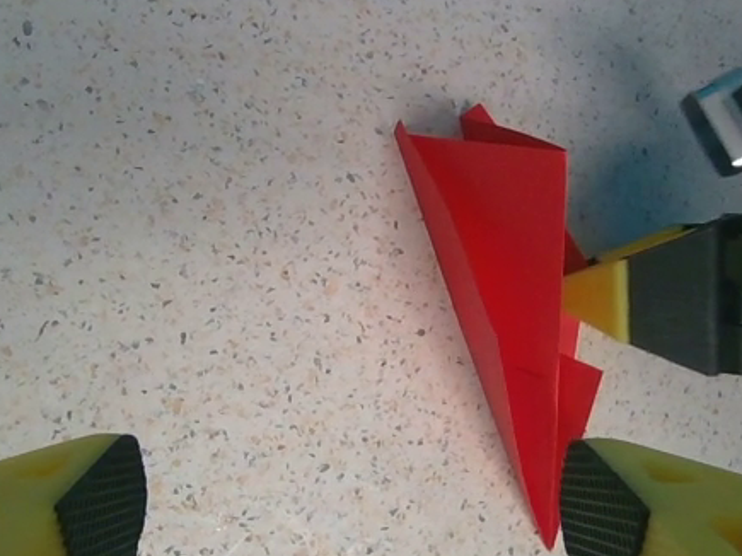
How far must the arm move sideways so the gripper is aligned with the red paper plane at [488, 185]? 5.5 centimetres right
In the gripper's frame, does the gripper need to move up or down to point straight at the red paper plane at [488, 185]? down
